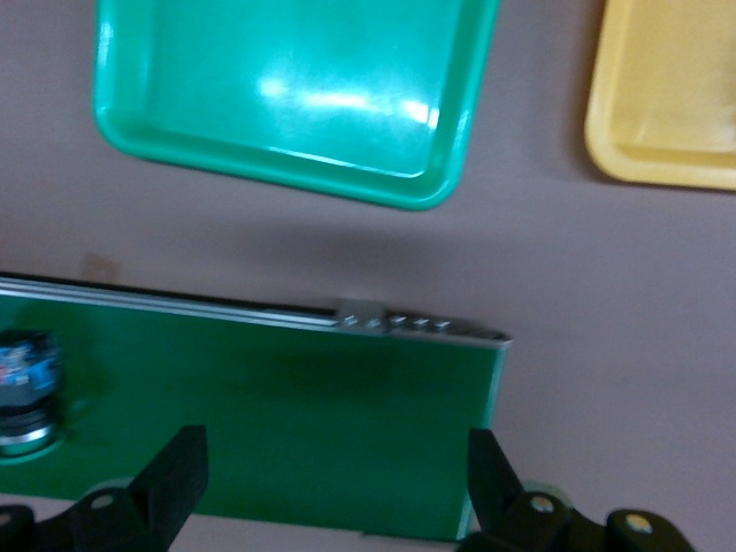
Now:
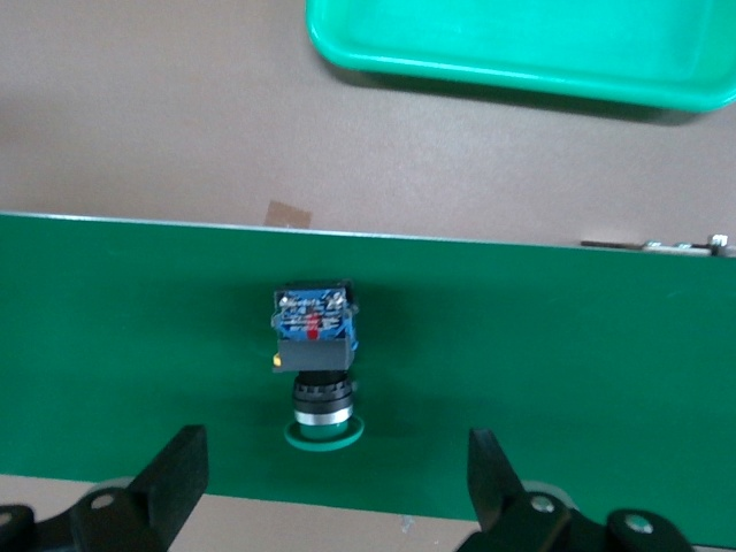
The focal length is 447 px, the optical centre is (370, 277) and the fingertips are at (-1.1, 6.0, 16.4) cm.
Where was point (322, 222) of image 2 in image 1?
[129, 270]
